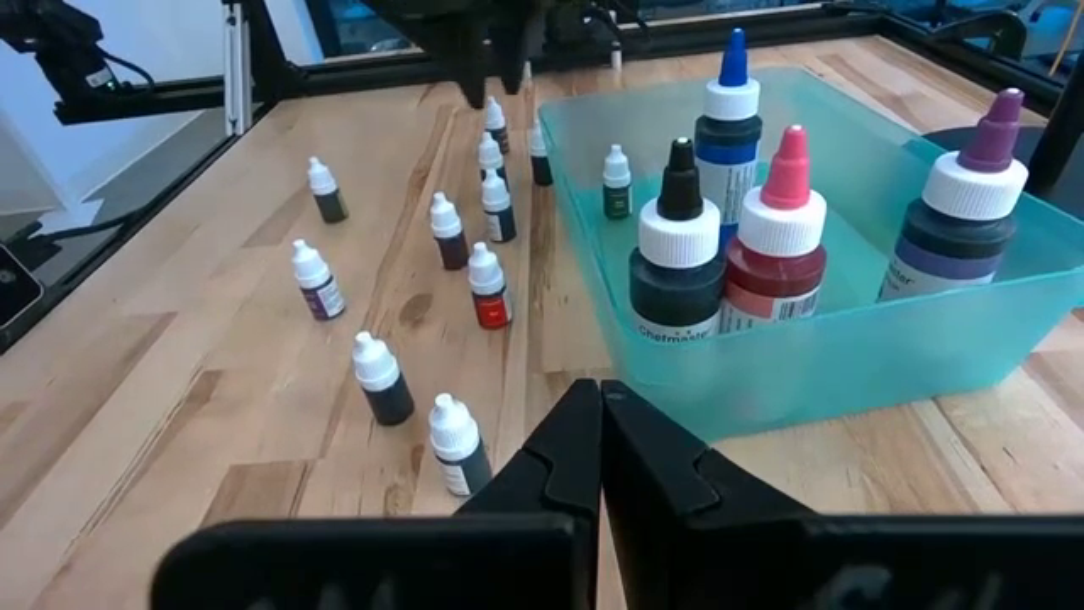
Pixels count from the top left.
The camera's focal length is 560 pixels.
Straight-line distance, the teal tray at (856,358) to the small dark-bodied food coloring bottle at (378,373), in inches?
Around 7 inches, point to point.
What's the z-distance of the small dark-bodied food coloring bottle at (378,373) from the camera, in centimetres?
I'd say 23 centimetres.
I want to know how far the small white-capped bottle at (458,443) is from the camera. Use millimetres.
It's about 202 millimetres away.
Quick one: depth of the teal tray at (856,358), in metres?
About 0.20 metres.
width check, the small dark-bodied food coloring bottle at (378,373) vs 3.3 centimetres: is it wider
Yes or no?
No
